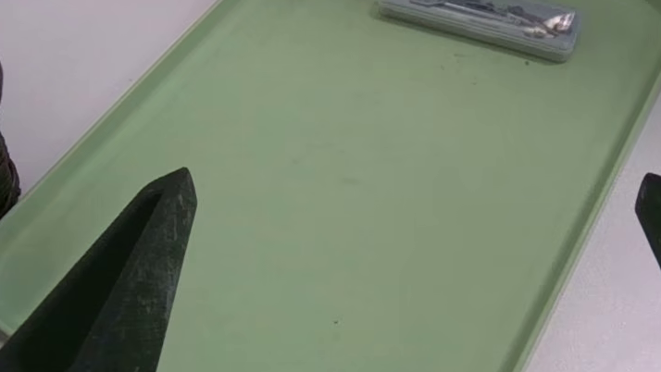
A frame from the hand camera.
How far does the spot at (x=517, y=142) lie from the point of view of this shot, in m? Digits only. 0.332
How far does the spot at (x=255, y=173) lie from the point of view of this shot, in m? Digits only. 0.340
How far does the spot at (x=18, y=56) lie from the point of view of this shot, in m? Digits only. 0.412
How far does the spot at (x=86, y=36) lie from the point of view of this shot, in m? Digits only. 0.414
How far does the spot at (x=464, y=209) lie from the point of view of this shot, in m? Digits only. 0.314
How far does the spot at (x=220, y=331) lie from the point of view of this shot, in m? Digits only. 0.295
